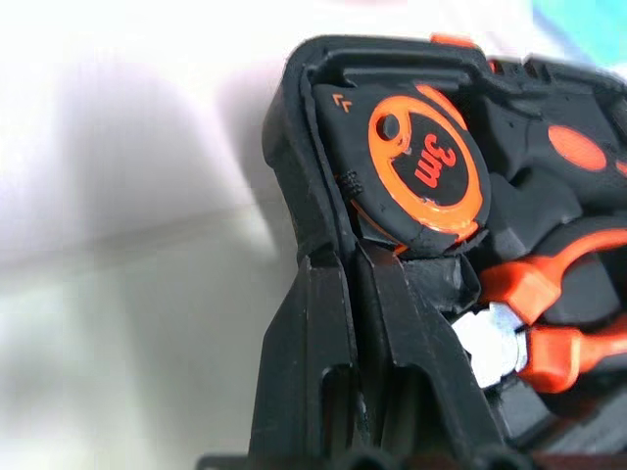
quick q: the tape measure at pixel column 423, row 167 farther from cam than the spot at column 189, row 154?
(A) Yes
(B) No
(B)
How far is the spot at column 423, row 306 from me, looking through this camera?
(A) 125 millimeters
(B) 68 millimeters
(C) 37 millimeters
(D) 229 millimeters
(B)
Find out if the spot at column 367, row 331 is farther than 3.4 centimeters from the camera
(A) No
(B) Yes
(B)
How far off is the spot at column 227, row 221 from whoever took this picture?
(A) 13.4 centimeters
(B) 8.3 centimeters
(A)
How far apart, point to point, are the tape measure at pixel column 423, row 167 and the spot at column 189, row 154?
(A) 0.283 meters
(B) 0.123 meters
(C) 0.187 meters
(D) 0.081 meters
(D)
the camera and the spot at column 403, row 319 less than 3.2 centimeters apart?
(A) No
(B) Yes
(A)
